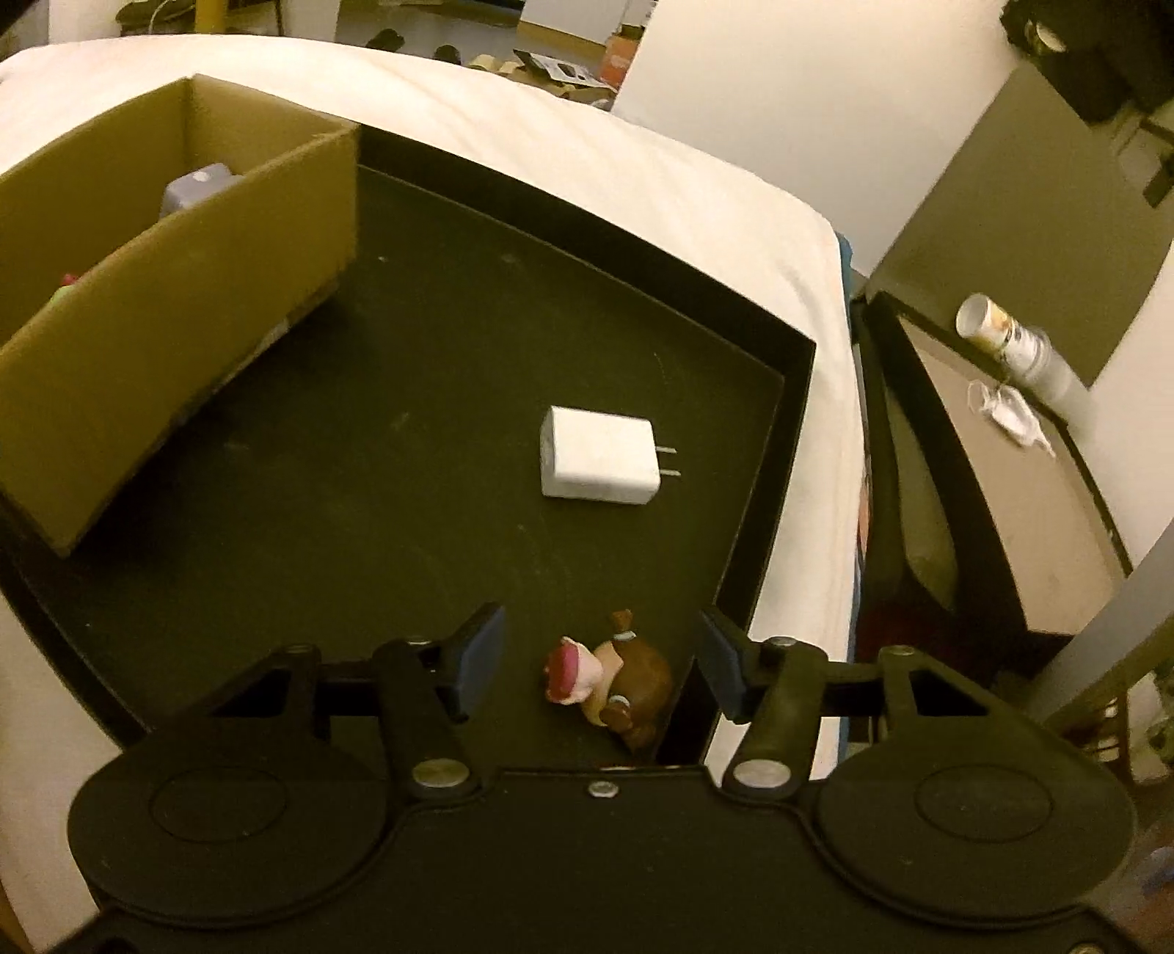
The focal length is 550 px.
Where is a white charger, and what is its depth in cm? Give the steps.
Pixel: (596, 456)
Opposite edges: (605, 501), (614, 415)
Apparent size = sqrt((614 - 605)**2 + (501 - 415)**2) = 86 px
True size ~ 3.9 cm
Depth = focal length * true size / apparent size = 550 * 3.9 / 86 = 24.9 cm
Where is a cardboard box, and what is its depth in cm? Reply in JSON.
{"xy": [184, 309], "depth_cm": 14.3}
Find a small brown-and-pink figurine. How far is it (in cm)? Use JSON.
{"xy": [613, 679], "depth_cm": 17.3}
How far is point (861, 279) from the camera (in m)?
1.398
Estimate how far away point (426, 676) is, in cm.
8.1
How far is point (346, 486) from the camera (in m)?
0.205
